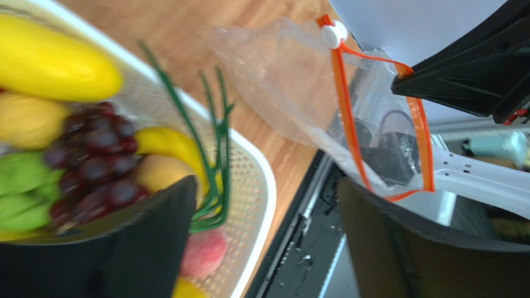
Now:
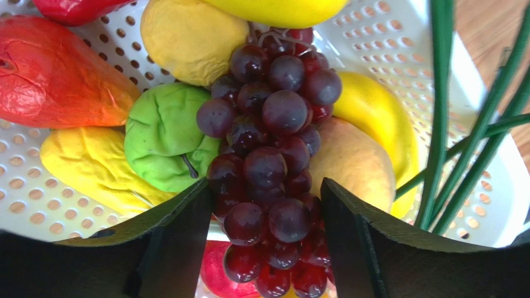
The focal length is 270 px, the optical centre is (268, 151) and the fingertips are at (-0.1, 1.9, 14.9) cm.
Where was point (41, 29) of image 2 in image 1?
out of view
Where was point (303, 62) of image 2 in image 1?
[109, 118]
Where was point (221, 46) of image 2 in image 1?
[50, 119]
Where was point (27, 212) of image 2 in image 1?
out of view
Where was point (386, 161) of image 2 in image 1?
[184, 165]
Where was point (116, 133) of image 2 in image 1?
out of view
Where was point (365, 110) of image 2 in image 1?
[165, 144]
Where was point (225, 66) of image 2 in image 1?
[57, 131]
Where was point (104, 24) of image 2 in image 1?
out of view
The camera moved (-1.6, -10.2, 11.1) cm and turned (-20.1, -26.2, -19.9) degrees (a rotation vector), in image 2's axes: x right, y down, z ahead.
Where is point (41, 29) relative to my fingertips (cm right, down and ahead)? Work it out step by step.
In image 1: out of view, so can't triangulate
Estimated depth ≈ 14.0 cm
Right of the camera ≈ -12.0 cm
Down from the camera ≈ -6.4 cm
Offset = (right, down, depth) - fingertips = (-12.0, -6.4, 14.0) - (-0.1, 1.9, 14.9) = (-11.9, -8.3, -0.9) cm
Would closing now pinch that exact spot? no
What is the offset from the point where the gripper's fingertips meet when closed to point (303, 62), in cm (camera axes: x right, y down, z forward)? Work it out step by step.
In image 1: (109, 118)
Lens distortion: small
Without the rotation = (109, 118) rotated by (20.1, 26.2, 19.9) degrees = (272, -8)
Shift in y = -8 - 62 = -70 px
Pixels from centre = -8 - 151 = -159 px
Depth = (focal length · move down - pixels from centre · move ahead) / shift = (270 · (-10.2) - (-159) · 11.1) / (-70) = (-2754 - (-1764.9)) / (-70) = -989.1 / (-70) = 14.1 cm
Right of the camera = (x - centre x) · depth / focal length = (303 - 268) · 14.1 / 270 = 1.8 cm
Down from the camera = (y - centre y) · depth / focal length = (62 - 151) · 14.1 / 270 = -4.6 cm
Offset = (right, down, depth) - fingertips = (1.8, -4.6, 14.1) - (-0.1, 1.9, 14.9) = (1.9, -6.5, -0.8) cm
Would closing now pinch that exact spot? no
